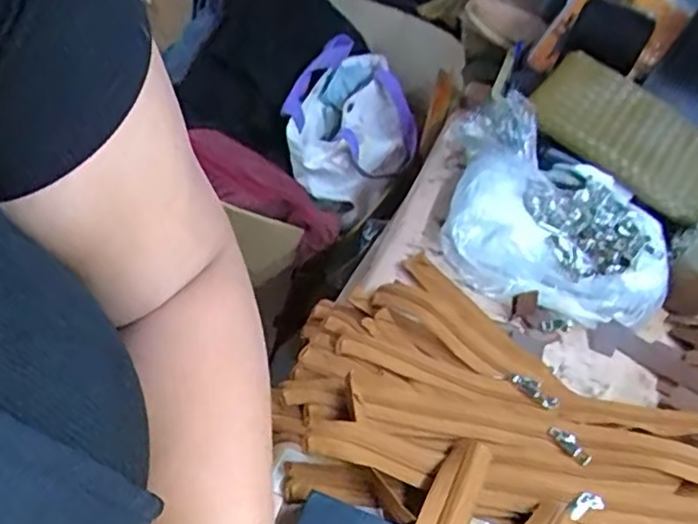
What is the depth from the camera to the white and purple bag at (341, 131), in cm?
90.7
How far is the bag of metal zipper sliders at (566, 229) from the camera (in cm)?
63.1
